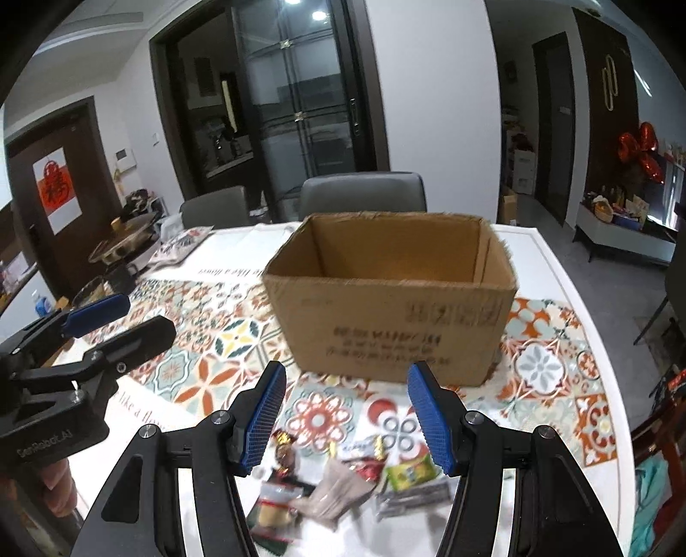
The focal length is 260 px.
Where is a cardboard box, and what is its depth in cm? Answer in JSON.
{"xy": [390, 300], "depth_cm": 21.5}
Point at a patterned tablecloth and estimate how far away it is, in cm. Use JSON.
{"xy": [206, 377], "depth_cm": 34.7}
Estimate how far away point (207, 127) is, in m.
2.236
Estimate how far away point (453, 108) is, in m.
0.981
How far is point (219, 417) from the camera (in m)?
0.071
